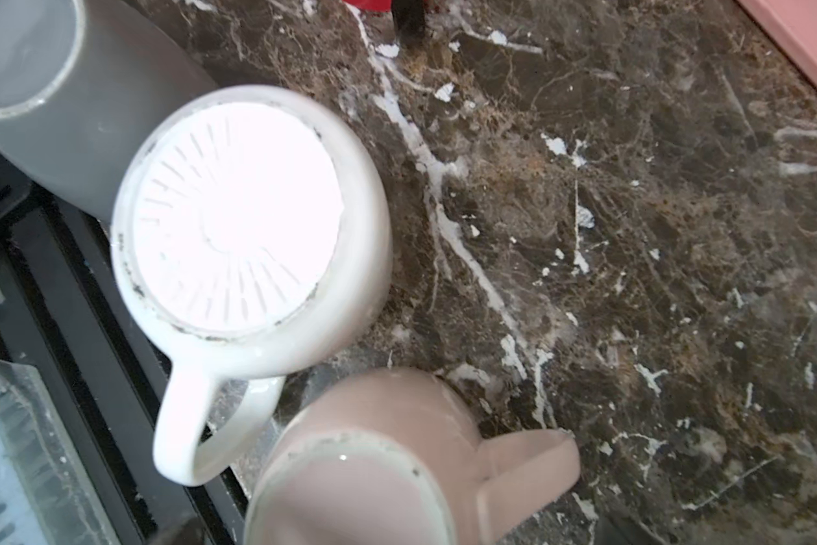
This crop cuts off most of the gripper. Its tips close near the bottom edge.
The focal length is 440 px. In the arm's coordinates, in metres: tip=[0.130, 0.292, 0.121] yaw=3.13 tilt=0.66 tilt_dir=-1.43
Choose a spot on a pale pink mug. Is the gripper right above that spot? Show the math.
Pale pink mug: at (383, 497)
Where the gripper would land: (398, 526)
Gap right in the picture ≈ -0.003 m
Gap up in the picture ≈ 0.006 m
Picture right, in the arm's axes = (cos(yaw), sin(yaw)) = (cos(3.13), sin(3.13)) = (-1.000, 0.012)
Picture up, in the arm's axes = (-sin(yaw), cos(yaw)) = (-0.012, -1.000)
Move = gap right * picture right + gap up * picture up = -0.003 * (-1.000, 0.012) + 0.006 * (-0.012, -1.000) = (0.003, -0.006) m
Goal = tip + move = (0.130, 0.292) + (0.003, -0.006) = (0.133, 0.286) m
Length of the move = sqrt(0.003^2 + (-0.006)^2) = 0.007 m
Lined up (within 0.02 m)? 0.007 < 0.02, so yes
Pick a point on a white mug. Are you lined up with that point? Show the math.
White mug: at (250, 232)
Where the gripper would land: (398, 526)
Gap right in the picture ≈ -0.047 m
Gap up in the picture ≈ 0.073 m
Picture right, in the arm's axes = (cos(yaw), sin(yaw)) = (cos(3.13), sin(3.13)) = (-1.000, 0.012)
Picture up, in the arm's axes = (-sin(yaw), cos(yaw)) = (-0.012, -1.000)
Move = gap right * picture right + gap up * picture up = -0.047 * (-1.000, 0.012) + 0.073 * (-0.012, -1.000) = (0.046, -0.074) m
Goal = tip + move = (0.130, 0.292) + (0.046, -0.074) = (0.176, 0.218) m
Length of the move = sqrt(0.046^2 + (-0.074)^2) = 0.087 m
Lined up (within 0.02 m)? 0.087 >= 0.02, so no
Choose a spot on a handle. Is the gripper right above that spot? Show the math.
Handle: at (531, 460)
Where the gripper would land: (398, 526)
Gap right in the picture ≈ 0.039 m
Gap up in the picture ≈ 0.006 m
Picture right, in the arm's axes = (cos(yaw), sin(yaw)) = (cos(3.13), sin(3.13)) = (-1.000, 0.012)
Picture up, in the arm's axes = (-sin(yaw), cos(yaw)) = (-0.012, -1.000)
Move = gap right * picture right + gap up * picture up = 0.039 * (-1.000, 0.012) + 0.006 * (-0.012, -1.000) = (-0.039, -0.006) m
Goal = tip + move = (0.130, 0.292) + (-0.039, -0.006) = (0.091, 0.286) m
Length of the move = sqrt((-0.039)^2 + (-0.006)^2) = 0.039 m
Lined up (within 0.02 m)? 0.039 >= 0.02, so no
